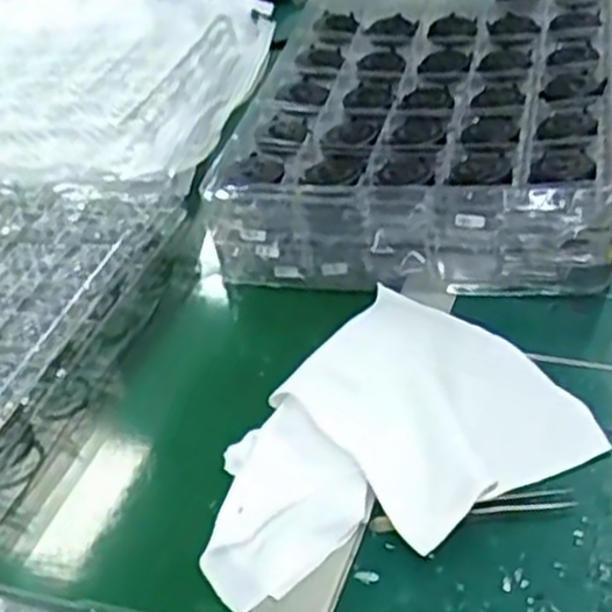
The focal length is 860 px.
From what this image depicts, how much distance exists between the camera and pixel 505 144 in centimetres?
66.4

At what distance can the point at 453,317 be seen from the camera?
0.611 m

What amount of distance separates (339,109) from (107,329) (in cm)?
27.8

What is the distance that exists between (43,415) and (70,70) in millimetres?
490

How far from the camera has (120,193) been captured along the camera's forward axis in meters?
0.746

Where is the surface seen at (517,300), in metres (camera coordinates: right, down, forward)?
(0.155, -0.003, 0.626)

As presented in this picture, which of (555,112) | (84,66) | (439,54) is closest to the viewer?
(555,112)

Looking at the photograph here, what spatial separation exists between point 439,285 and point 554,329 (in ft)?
0.315

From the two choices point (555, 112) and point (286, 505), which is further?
point (555, 112)

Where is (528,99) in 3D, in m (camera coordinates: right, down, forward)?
(0.187, -0.171, 0.732)

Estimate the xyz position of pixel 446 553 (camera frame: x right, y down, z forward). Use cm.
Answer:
(7.6, 13.4, 45.3)

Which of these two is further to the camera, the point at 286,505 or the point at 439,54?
the point at 439,54

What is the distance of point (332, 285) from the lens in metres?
0.669

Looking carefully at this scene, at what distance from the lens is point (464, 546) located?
45.5 centimetres

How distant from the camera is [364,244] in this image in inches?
25.32

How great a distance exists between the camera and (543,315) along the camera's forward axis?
60.9 cm

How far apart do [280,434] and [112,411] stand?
0.642 ft

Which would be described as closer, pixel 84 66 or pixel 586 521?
pixel 586 521

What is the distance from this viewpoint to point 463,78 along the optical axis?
0.780m

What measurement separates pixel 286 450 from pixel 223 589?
0.090 metres

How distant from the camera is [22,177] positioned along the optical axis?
794 millimetres

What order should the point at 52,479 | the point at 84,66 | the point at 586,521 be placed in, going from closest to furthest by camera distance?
the point at 586,521 → the point at 52,479 → the point at 84,66

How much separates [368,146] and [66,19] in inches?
21.60
